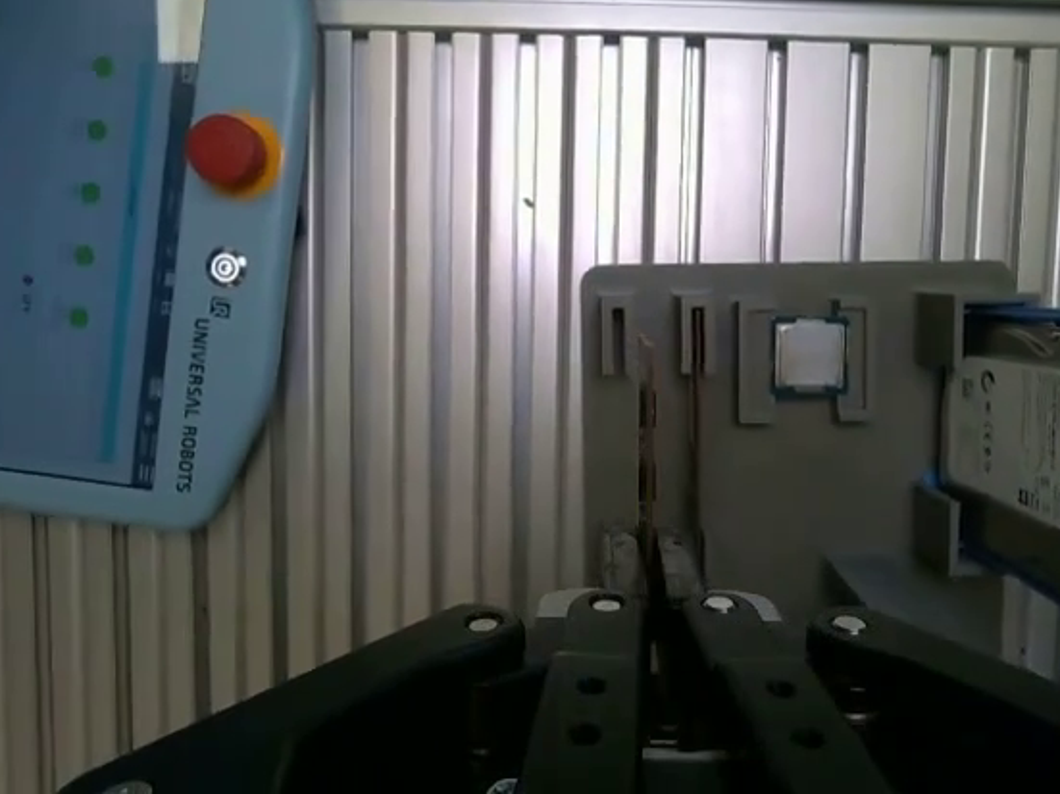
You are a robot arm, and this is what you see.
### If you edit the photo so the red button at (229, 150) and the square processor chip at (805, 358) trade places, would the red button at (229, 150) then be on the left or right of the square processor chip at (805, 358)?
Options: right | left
right

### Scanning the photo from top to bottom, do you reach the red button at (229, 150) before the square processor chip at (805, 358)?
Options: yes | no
yes

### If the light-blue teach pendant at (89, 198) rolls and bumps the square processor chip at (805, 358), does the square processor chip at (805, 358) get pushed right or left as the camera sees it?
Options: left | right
right

